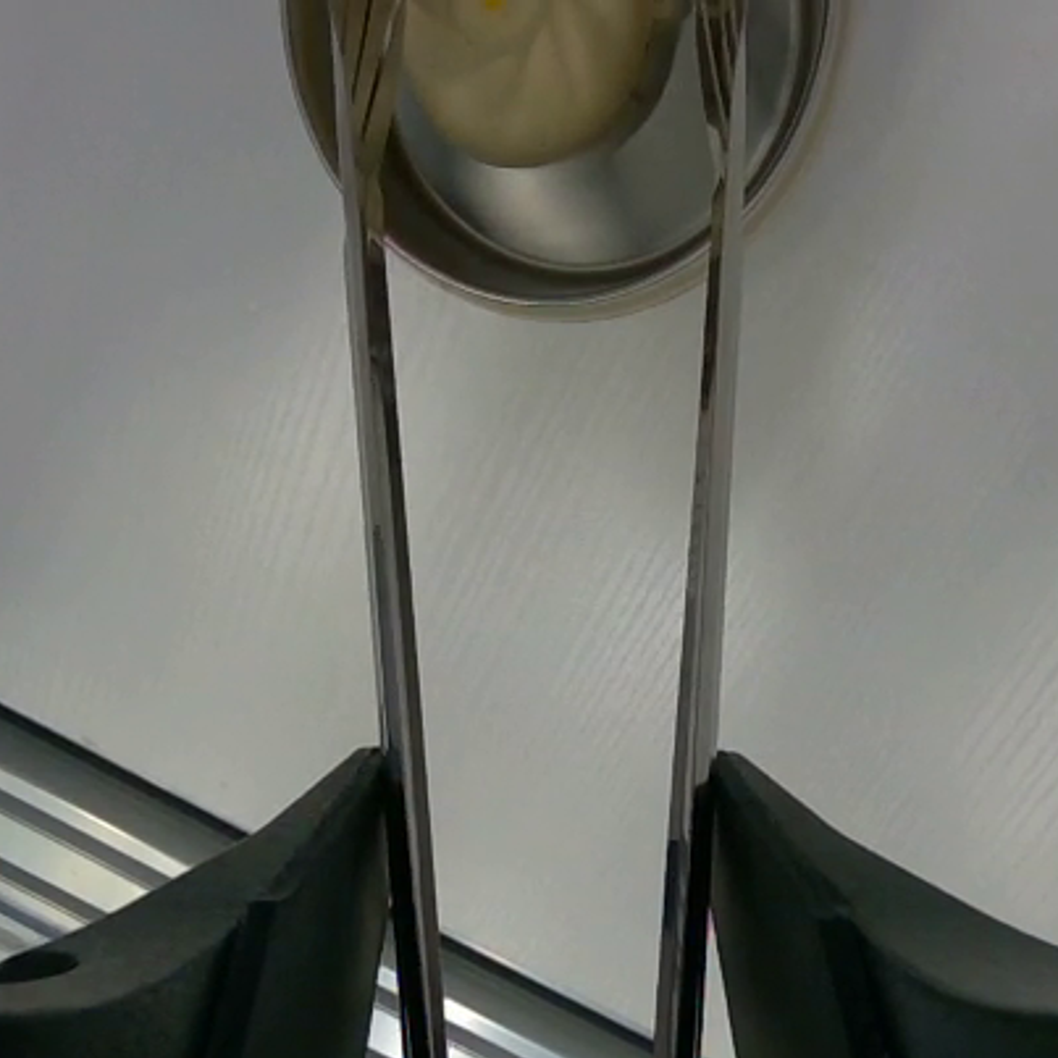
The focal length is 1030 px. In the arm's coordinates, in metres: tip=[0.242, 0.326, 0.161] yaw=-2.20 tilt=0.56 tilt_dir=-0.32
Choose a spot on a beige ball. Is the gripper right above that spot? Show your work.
Beige ball: at (523, 80)
Going straight down, the gripper lands at: (653, 535)
Offset right in the image ~ -0.024 m
Offset up in the image ~ 0.108 m
Image right, in the arm's axes = (cos(yaw), sin(yaw)) = (cos(-2.20), sin(-2.20)) = (-0.589, -0.808)
Image up, in the arm's axes = (-sin(yaw), cos(yaw)) = (0.808, -0.589)
Move = offset right * image right + offset up * image up = -0.024 * (-0.589, -0.808) + 0.108 * (0.808, -0.589) = (0.101, -0.044) m
Target = tip + move = (0.242, 0.326) + (0.101, -0.044) = (0.343, 0.282) m
Distance to move = sqrt(0.101**2 + (-0.044)**2) = 0.110 m
Lined up (within 0.02 m)? 0.110 >= 0.02, so no
